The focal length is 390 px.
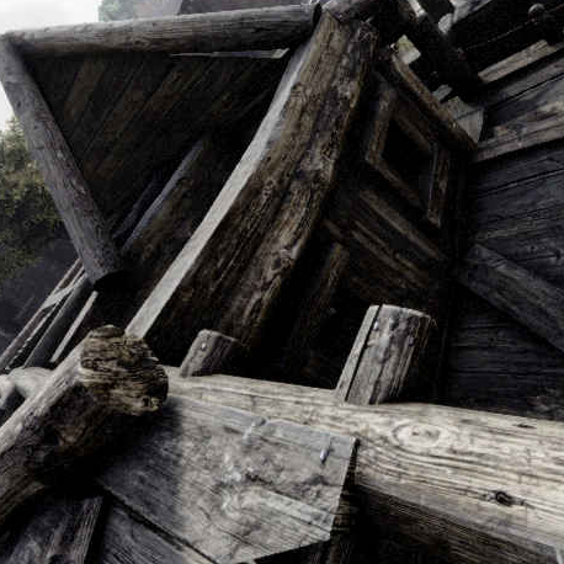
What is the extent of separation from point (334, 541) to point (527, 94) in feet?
23.9

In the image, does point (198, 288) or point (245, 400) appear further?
point (198, 288)

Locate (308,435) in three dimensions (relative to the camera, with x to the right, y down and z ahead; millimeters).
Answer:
(87, 521, 1367)

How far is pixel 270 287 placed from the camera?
10.2 ft

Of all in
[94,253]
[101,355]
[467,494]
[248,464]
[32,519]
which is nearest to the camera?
[467,494]

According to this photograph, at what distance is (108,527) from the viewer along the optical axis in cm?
169

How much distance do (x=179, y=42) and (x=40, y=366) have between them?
4865mm

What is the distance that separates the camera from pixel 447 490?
107 centimetres

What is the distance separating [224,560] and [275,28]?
4.91 meters

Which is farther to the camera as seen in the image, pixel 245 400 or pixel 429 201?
pixel 429 201

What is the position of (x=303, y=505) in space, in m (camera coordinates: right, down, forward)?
(0.06, 0.68, 1.24)

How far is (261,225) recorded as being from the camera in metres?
3.26

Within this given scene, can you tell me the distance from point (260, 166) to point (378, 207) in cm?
159

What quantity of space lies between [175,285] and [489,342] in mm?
3350

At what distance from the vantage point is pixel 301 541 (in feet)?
3.86

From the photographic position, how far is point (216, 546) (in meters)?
1.33

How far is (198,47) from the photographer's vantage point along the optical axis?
16.2 feet

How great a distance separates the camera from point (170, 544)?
4.78 feet

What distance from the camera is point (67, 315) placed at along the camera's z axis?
5.93 metres

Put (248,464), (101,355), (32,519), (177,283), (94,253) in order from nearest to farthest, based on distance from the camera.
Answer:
(248,464), (101,355), (32,519), (177,283), (94,253)

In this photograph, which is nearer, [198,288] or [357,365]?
[357,365]

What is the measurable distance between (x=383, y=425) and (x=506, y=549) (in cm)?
42

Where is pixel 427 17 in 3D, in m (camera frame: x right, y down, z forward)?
(2.29, -4.17, 6.13)
